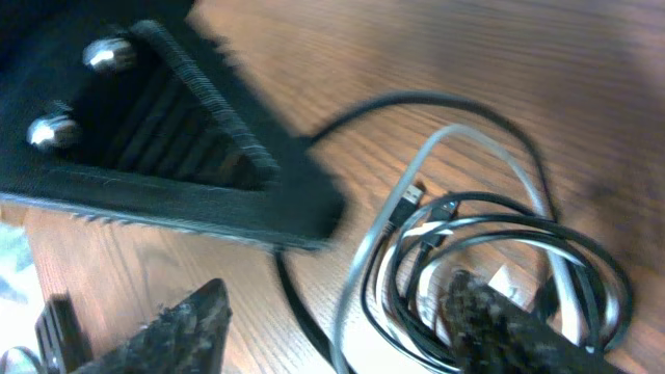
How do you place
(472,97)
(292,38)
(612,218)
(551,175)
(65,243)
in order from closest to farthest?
(612,218), (551,175), (472,97), (292,38), (65,243)

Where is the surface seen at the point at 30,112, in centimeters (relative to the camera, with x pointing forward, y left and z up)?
(7.2, 6.5, 1.6)

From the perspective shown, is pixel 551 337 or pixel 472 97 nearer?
pixel 551 337

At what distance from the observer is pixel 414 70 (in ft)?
0.975

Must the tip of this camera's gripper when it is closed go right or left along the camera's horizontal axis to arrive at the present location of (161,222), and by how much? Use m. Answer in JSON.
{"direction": "left", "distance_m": 0.036}

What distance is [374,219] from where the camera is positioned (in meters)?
0.279

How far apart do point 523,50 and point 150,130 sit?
267 millimetres

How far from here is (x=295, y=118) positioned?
36.3cm

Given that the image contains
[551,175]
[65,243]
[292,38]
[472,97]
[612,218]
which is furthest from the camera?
[65,243]

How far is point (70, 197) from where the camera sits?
70 mm

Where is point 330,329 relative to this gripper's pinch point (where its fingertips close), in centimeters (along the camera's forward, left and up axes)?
(17.9, -0.2, -8.3)

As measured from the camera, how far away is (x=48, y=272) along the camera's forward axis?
2.025 feet

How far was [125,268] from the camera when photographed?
1.554 ft

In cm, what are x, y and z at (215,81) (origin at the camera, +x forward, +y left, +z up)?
(7.3, 2.5, 2.2)

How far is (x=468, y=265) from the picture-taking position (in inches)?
9.10

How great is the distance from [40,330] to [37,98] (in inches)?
25.31

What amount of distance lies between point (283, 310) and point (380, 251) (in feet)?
0.367

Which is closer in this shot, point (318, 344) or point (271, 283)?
point (318, 344)

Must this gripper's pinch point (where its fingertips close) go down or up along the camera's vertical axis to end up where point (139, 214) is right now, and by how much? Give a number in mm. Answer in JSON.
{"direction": "up", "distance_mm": 29}

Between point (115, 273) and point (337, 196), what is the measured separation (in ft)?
1.747

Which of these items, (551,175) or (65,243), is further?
(65,243)

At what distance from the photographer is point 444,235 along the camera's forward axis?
0.782 ft

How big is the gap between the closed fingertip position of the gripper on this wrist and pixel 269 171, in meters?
0.045

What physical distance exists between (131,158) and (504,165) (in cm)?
23.1

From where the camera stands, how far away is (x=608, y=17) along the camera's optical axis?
0.225 m

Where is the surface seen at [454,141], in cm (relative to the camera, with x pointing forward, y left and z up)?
(26.0, -9.7, 3.4)

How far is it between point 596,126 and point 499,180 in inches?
2.57
